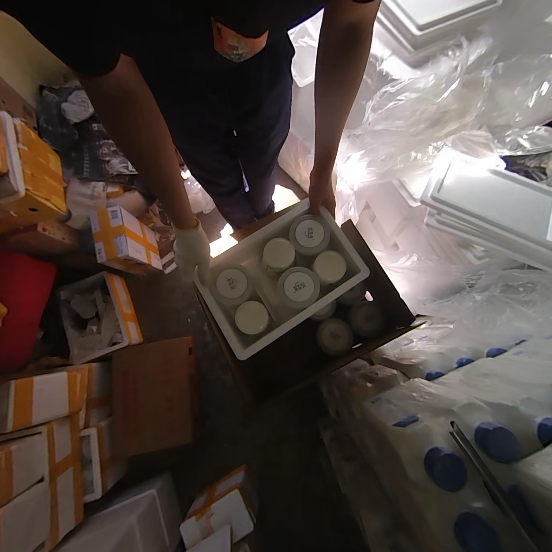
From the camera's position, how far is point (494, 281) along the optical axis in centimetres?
60.4

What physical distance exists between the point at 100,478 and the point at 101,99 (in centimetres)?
111.8

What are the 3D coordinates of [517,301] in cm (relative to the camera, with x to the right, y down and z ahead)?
(56.1, 5.9, 56.2)

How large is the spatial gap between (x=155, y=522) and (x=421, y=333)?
1.09 m

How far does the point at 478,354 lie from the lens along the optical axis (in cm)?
49.9

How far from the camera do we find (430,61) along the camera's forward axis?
25.66 inches

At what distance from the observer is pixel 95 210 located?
2.958 ft

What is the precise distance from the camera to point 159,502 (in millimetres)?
866

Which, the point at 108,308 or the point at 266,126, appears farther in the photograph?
the point at 108,308

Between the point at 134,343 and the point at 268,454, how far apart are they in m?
0.73

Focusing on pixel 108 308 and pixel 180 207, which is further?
pixel 108 308

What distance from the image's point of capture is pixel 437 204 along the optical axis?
0.64 meters

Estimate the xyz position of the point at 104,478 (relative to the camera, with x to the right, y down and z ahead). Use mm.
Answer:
(-589, 698, 831)

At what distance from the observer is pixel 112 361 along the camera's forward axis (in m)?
0.99

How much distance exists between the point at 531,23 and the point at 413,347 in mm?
991

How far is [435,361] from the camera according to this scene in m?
0.53

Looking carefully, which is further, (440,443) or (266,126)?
(266,126)

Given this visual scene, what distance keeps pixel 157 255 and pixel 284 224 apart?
0.81 metres

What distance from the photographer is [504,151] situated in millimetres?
734

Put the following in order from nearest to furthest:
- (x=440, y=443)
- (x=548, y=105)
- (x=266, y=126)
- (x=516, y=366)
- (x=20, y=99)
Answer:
(x=440, y=443) < (x=516, y=366) < (x=266, y=126) < (x=548, y=105) < (x=20, y=99)

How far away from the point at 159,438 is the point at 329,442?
60.2cm

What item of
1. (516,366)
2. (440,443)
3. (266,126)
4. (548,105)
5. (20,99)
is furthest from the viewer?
(20,99)

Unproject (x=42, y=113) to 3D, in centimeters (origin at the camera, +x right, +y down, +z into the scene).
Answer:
(-84.4, -58.7, 87.4)
